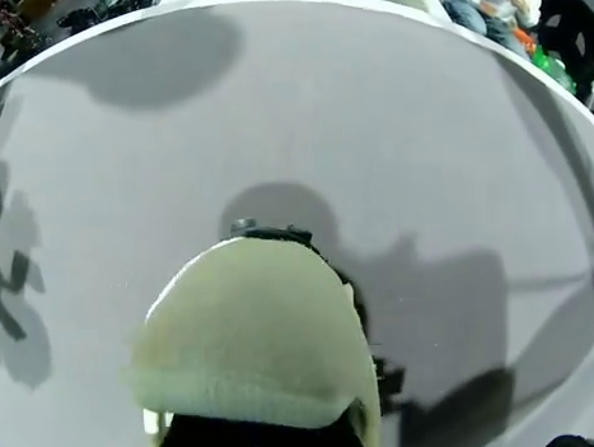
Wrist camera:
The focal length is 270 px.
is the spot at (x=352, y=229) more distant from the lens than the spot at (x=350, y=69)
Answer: no
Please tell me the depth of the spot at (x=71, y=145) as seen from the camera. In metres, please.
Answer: 0.168
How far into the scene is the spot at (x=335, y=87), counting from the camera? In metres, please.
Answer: 0.183
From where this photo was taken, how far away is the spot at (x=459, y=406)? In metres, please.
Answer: 0.141
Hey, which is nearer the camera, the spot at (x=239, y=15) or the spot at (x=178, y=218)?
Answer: spot at (x=178, y=218)
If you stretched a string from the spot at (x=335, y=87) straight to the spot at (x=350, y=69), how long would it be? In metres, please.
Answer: 0.026
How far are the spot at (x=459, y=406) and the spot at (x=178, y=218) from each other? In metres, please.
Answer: 0.247
